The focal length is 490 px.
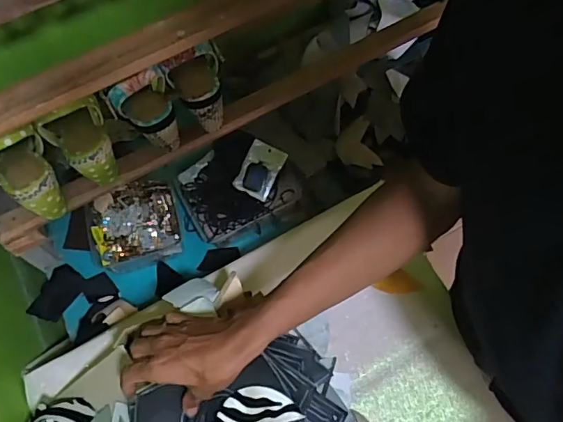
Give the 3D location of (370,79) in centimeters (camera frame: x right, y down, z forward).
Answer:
(18.7, -27.6, 104.0)

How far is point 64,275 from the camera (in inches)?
35.69

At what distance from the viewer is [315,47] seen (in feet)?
3.505

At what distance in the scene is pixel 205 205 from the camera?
90.8 centimetres

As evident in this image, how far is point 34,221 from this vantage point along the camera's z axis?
69.2 centimetres

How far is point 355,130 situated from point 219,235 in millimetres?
347

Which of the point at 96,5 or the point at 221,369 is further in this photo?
the point at 96,5

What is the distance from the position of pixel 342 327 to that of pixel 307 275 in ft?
0.906

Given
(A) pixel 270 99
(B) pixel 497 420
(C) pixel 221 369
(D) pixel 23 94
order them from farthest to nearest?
(A) pixel 270 99
(B) pixel 497 420
(D) pixel 23 94
(C) pixel 221 369

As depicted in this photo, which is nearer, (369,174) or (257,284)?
(257,284)

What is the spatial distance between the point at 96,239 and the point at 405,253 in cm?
58.9

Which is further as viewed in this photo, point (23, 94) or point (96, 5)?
point (96, 5)

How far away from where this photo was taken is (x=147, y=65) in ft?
1.887

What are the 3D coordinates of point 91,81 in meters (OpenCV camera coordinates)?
(-0.211, -0.144, 0.550)

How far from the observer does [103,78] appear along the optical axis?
21.86 inches

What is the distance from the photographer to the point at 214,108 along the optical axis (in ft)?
2.249

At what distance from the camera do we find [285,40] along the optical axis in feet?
3.773

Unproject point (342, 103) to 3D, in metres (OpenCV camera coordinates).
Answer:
(0.127, -0.223, 1.027)

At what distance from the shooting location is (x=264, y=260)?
0.749 metres

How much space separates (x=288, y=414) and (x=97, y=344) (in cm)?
31.8

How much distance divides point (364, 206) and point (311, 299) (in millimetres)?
109

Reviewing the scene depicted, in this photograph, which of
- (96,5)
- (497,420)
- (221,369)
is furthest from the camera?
(96,5)

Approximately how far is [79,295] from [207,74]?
1.553 ft
